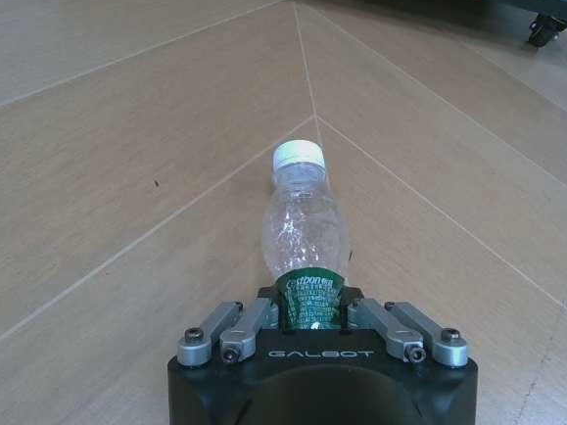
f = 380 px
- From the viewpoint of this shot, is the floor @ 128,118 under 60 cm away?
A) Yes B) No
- A
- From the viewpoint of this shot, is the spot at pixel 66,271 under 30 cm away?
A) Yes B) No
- A
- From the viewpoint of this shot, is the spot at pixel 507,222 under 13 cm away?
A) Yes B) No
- B
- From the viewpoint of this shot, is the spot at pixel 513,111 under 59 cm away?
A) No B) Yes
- B
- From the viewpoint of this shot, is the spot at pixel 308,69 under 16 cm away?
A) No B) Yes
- A
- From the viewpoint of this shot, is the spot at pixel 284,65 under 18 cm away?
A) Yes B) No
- B
